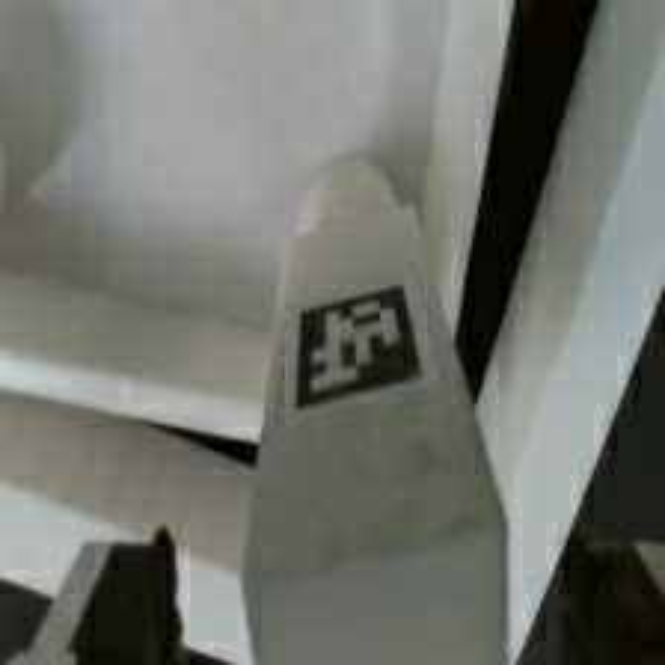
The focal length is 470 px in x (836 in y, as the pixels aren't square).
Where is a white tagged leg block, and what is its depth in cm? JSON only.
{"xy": [378, 535], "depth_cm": 5.2}
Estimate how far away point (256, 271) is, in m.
0.14
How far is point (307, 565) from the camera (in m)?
0.05
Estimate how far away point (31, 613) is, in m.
0.17
